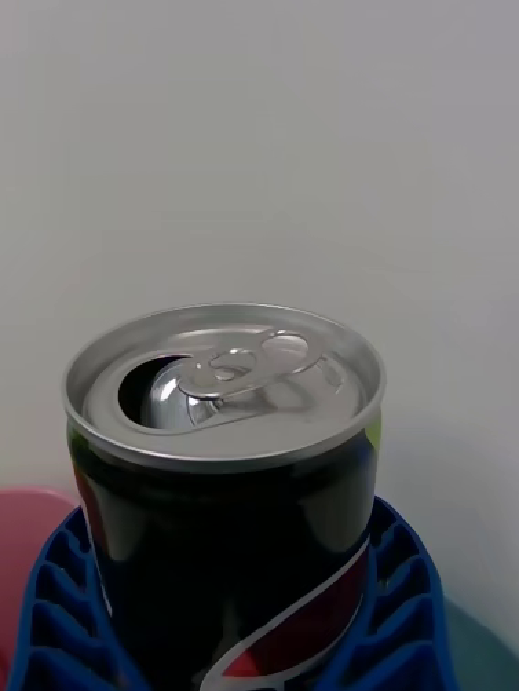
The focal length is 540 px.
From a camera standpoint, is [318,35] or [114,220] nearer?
[318,35]

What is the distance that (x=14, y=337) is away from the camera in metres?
0.267

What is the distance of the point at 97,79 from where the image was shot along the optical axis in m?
0.190

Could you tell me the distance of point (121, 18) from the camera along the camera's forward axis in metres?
0.177

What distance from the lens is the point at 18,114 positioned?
210 millimetres

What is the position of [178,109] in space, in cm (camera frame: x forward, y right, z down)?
(18.3, -2.8, -8.2)

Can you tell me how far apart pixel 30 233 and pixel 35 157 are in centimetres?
3.4

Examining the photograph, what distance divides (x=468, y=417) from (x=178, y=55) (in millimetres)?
156

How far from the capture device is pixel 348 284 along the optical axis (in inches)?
7.29

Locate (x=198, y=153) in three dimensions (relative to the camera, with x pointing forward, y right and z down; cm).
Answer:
(18.6, -2.1, -6.8)

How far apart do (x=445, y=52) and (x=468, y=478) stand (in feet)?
0.457

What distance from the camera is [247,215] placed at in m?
0.189

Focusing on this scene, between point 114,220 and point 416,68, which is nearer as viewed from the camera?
point 416,68

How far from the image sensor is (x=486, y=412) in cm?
18.5

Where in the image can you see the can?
(227, 497)

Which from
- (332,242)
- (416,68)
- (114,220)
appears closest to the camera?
(416,68)

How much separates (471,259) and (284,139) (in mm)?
70

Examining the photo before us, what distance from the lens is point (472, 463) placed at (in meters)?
0.195
